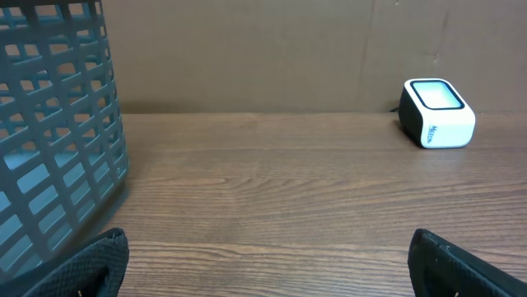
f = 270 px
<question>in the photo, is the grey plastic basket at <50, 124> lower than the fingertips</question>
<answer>no</answer>
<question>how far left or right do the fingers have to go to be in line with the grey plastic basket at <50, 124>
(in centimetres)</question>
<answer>18.3 cm to the left</answer>
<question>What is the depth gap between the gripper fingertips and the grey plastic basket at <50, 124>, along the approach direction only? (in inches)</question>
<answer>5.6 in</answer>
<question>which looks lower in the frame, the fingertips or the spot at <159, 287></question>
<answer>the spot at <159, 287></answer>
